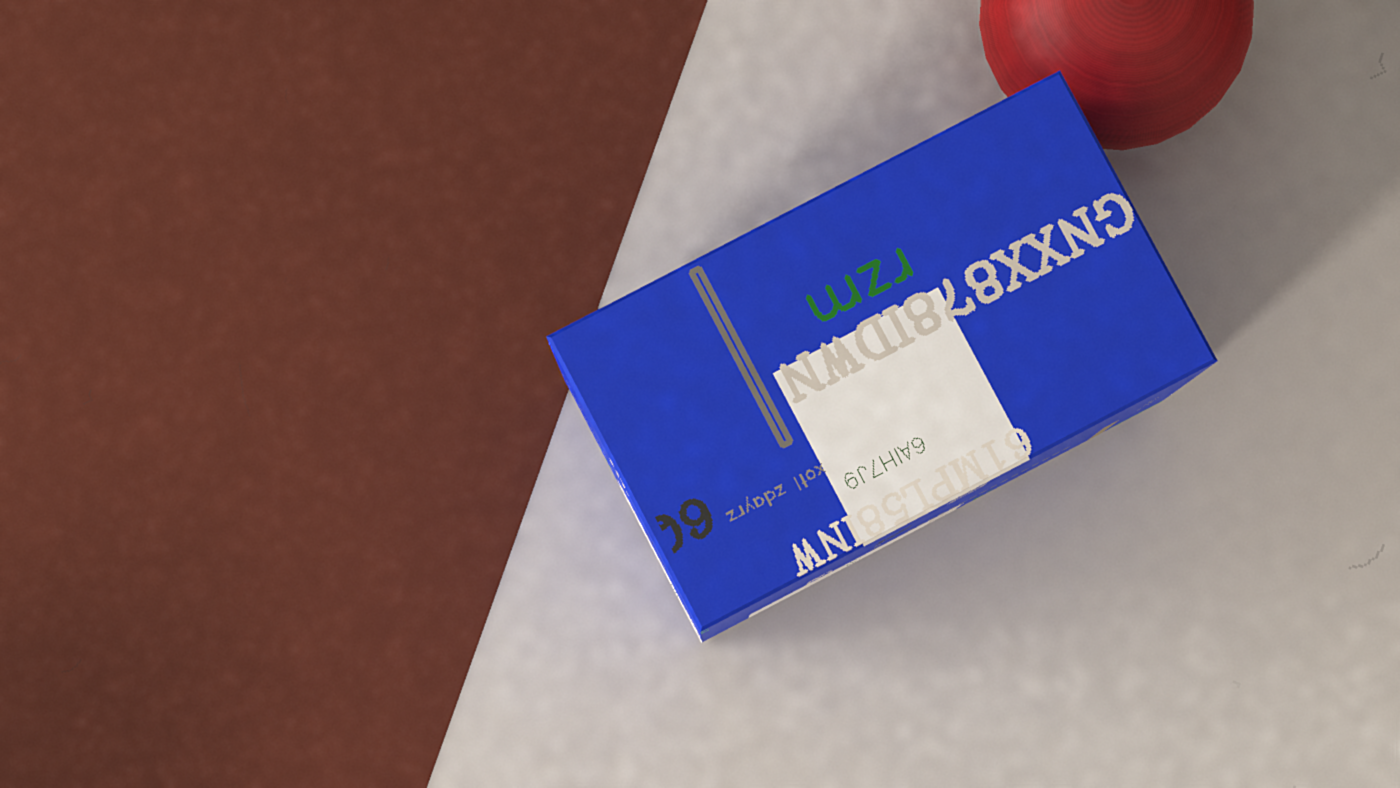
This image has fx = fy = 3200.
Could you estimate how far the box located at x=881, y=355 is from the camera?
672 mm, roughly.
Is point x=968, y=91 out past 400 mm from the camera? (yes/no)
yes
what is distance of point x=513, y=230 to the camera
Estimated at 762 mm.
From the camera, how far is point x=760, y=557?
The depth is 668 mm.
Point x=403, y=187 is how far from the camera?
Somewhere near 764 mm.
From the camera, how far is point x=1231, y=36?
Roughly 719 mm from the viewpoint.
